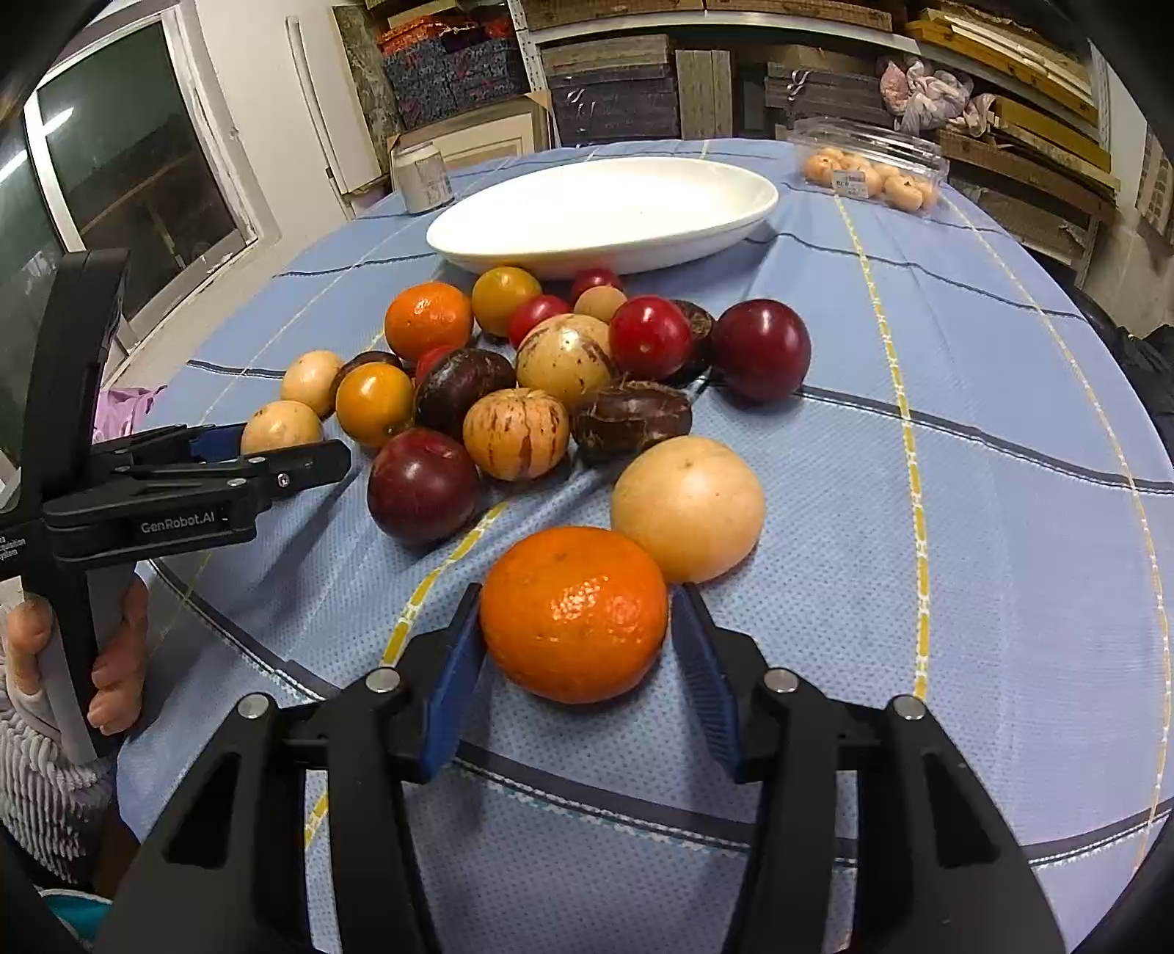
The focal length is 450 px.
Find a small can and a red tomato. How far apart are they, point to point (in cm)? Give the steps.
Small can: pixel (417, 170), depth ≈ 42.9 cm
Red tomato: pixel (650, 336), depth ≈ 15.0 cm
Difference in the image plane ≈ 40.0 cm
Depth difference = 42.9 - 15.0 = 27.9 cm
Total distance = sqrt(difference in the image plane^2 + depth difference^2) = sqrt(40.0^2 + 27.9^2) = 48.8 cm
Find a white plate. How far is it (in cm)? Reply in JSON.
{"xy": [629, 213], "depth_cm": 31.7}
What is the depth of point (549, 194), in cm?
35.7
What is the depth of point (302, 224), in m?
1.111
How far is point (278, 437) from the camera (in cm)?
17.7
